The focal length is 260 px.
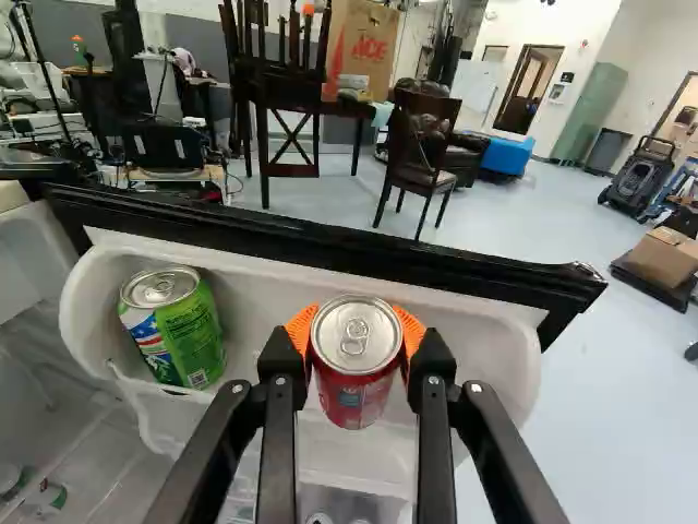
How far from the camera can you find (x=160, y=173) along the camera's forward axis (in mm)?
1278

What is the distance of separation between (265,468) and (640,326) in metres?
2.297

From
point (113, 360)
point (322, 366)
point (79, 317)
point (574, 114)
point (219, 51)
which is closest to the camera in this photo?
point (322, 366)

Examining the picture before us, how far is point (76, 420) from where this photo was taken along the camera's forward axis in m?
0.401

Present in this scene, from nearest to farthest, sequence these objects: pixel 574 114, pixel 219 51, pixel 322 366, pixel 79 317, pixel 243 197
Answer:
pixel 322 366, pixel 79 317, pixel 243 197, pixel 219 51, pixel 574 114

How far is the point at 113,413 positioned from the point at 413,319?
1.784ft

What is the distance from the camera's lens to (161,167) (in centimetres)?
128.1

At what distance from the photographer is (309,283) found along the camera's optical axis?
21.8 cm

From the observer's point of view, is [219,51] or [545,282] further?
[219,51]

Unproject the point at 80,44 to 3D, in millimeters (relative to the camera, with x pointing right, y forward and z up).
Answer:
(-2226, 1928, 1821)

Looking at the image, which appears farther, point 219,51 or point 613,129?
point 613,129

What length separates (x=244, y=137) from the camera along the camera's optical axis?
2207 millimetres

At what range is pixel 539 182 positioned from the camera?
4.141 meters

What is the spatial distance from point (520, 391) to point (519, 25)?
763.0 cm

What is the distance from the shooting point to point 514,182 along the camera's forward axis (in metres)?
3.895

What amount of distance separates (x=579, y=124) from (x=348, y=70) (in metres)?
5.355

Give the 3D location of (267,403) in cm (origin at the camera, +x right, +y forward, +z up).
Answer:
(-4.1, 11.6, -5.8)

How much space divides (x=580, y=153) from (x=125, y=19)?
7.333 metres

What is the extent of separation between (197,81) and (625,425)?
11.501 feet

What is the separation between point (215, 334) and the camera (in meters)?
0.240

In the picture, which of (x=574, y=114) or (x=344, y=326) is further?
(x=574, y=114)

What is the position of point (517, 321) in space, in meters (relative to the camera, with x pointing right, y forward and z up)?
(0.133, 0.221, -0.041)

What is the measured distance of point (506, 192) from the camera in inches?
133.77
